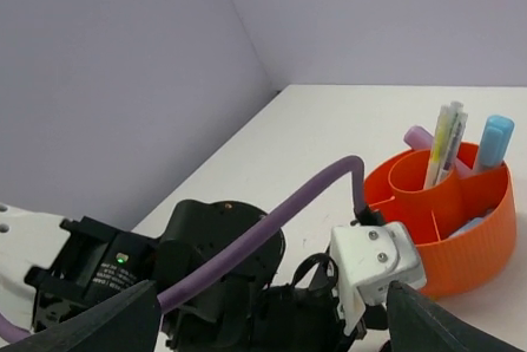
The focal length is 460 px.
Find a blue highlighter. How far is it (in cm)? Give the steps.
Location: (495, 141)
Edge pixels: (486, 169), (502, 116)
Apparent size = √((502 - 486)² + (169 - 116)²) = 55 px
Physical size ≈ 5.0 cm
Distance = focal length × physical size / apparent size = 460 × 5.0 / 55 = 41.8 cm
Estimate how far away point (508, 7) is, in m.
0.594
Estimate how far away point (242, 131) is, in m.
0.935
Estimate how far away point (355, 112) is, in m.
0.797
